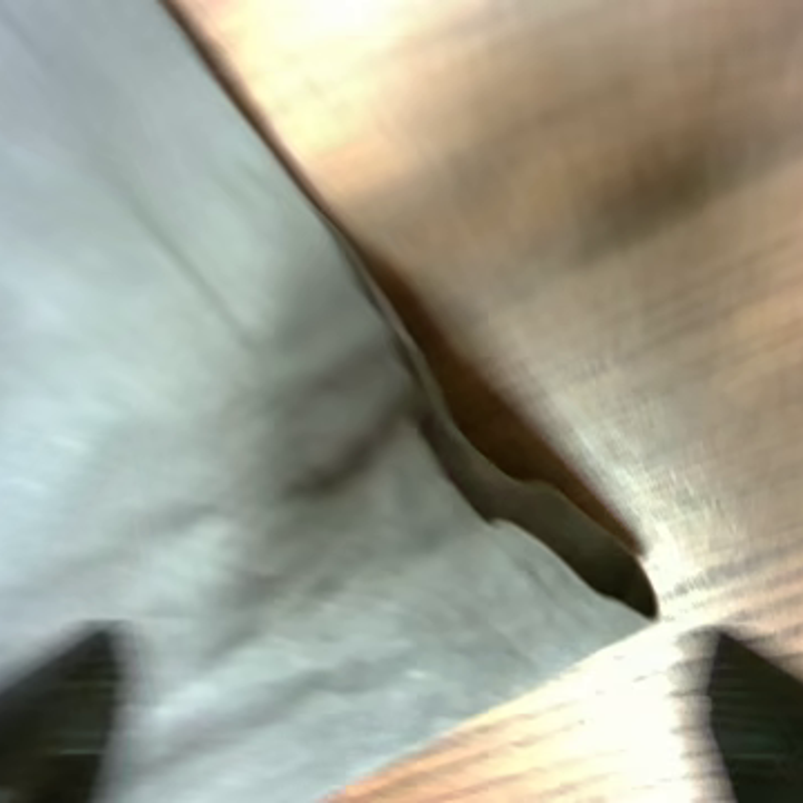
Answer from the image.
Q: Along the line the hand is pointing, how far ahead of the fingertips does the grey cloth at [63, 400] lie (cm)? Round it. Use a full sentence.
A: In the gripper's forward direction, the gap from the tips to the grey cloth measures 8 cm.
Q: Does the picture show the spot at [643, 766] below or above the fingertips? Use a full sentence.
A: In the picture, the spot at [643, 766] is below the fingertips.
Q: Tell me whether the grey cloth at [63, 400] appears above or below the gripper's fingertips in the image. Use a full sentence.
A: The grey cloth at [63, 400] appears above the gripper's fingertips in the image.
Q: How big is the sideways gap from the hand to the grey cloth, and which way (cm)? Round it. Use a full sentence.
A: The left/right gap between the gripper fingers and the grey cloth measures 8 cm left.
